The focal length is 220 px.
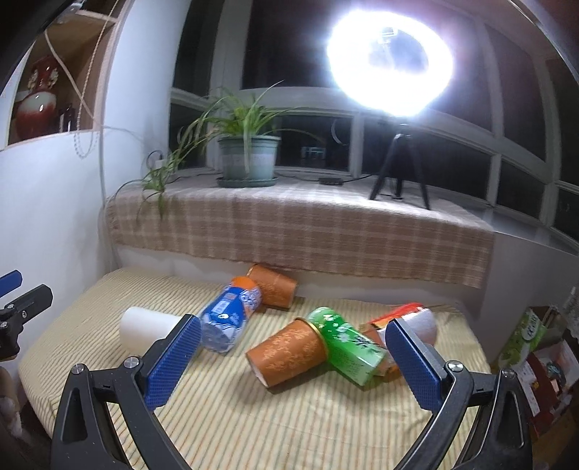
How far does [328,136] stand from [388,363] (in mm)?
1119

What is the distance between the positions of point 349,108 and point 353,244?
923 millimetres

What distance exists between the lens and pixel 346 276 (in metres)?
0.420

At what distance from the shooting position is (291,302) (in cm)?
39.5

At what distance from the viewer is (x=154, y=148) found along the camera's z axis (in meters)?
0.627

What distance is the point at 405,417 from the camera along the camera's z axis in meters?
0.192

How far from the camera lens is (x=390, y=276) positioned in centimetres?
40.1

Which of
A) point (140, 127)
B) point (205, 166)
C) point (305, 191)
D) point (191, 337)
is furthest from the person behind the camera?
point (205, 166)

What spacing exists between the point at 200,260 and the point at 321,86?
3.491 feet

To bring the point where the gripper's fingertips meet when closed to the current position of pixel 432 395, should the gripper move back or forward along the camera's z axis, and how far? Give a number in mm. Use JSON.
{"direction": "back", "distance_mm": 74}

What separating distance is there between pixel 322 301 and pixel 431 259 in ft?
0.764

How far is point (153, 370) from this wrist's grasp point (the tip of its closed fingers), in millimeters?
86

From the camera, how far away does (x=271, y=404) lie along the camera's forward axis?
8.76 inches

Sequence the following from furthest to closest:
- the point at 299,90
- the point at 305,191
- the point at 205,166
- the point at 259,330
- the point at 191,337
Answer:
the point at 205,166, the point at 299,90, the point at 305,191, the point at 259,330, the point at 191,337

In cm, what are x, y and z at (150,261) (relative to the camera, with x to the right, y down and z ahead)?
(-36.2, 3.2, 49.1)

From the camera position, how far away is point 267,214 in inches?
15.51

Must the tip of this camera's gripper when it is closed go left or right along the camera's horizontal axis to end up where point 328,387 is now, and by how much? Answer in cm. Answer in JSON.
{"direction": "right", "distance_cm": 4.7}

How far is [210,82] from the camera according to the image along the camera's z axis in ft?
3.158

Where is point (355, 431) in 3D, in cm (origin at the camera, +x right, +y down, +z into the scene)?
(7.4, 21.1, 18.5)

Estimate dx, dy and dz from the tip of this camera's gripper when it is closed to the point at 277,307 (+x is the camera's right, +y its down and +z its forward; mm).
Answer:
(-28, 72, 276)

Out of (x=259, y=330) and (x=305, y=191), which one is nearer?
(x=259, y=330)

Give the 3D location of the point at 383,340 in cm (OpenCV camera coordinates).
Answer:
(11.2, 11.2, 24.1)

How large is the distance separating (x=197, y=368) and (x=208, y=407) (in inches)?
2.57

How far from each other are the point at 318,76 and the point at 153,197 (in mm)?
1049

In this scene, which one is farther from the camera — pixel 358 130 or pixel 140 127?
pixel 358 130

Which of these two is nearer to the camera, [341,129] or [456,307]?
[456,307]

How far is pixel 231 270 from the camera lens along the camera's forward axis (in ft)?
1.486
